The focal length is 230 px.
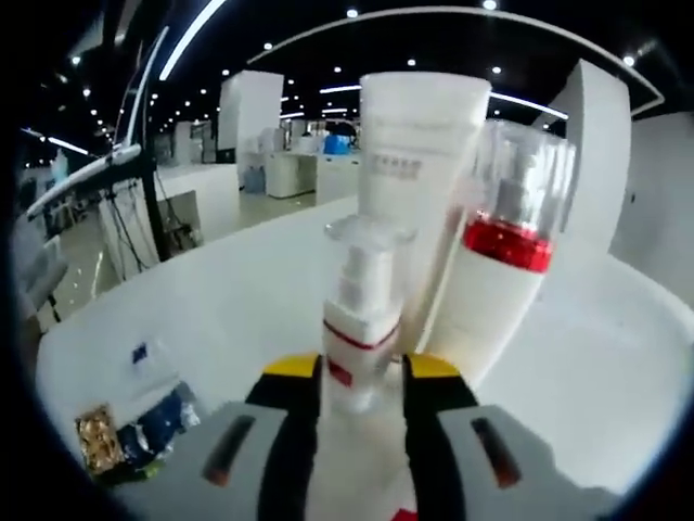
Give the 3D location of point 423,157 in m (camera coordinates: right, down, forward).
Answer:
(0.024, -0.038, 0.081)

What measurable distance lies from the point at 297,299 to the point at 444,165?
0.626 ft

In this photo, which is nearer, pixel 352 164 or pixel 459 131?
pixel 459 131

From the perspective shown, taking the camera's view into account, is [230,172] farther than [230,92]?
No

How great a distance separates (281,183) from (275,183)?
12.6cm

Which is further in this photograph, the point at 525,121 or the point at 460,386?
the point at 525,121

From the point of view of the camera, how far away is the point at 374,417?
4.67 inches

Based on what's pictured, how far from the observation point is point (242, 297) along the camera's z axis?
21.3 centimetres

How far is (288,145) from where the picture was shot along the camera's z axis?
3438 mm

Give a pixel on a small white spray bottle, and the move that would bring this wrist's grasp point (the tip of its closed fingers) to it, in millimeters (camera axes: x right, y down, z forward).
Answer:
(361, 315), offset (-11, -33, -46)

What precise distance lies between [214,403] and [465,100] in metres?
0.220

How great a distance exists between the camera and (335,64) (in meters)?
3.346

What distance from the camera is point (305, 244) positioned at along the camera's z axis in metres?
0.337

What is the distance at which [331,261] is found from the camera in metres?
0.297

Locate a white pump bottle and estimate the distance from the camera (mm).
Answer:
(501, 261), 68 mm

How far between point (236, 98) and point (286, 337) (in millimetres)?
4661

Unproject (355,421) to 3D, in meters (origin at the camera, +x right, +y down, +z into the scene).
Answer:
(-0.004, 0.106, 0.115)

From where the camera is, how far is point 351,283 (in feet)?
0.263

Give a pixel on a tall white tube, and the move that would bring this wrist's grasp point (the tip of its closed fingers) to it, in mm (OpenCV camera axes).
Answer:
[418, 174], offset (11, -87, -44)

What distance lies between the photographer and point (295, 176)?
343.3 cm
